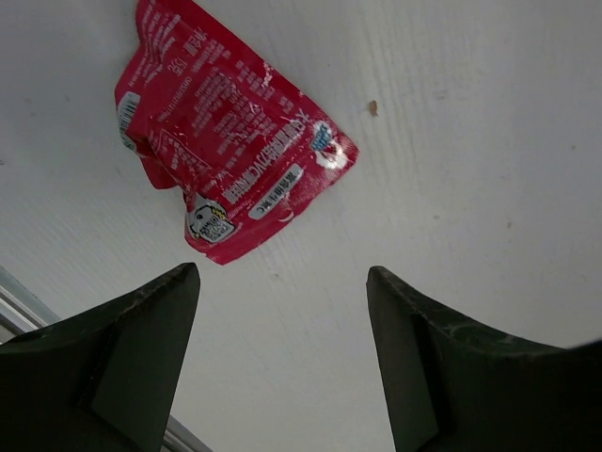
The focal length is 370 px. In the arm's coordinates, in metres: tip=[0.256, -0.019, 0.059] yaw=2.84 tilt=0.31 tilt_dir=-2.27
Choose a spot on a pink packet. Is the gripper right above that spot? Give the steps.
Pink packet: at (226, 155)
Spot straight below the gripper: (275, 227)
Error right in the image: about -0.018 m
Error up in the image: about 0.038 m
Image right, in the arm's axes = (cos(yaw), sin(yaw)) = (cos(2.84), sin(2.84)) = (-0.955, 0.297)
Image up, in the arm's axes = (-sin(yaw), cos(yaw)) = (-0.297, -0.955)
Move = error right * image right + error up * image up = -0.018 * (-0.955, 0.297) + 0.038 * (-0.297, -0.955) = (0.006, -0.042) m
Goal = tip + move = (0.256, -0.019) + (0.006, -0.042) = (0.262, -0.061) m
Length of the move = sqrt(0.006^2 + (-0.042)^2) = 0.042 m
Lined up (within 0.02 m)? 0.042 >= 0.02, so no
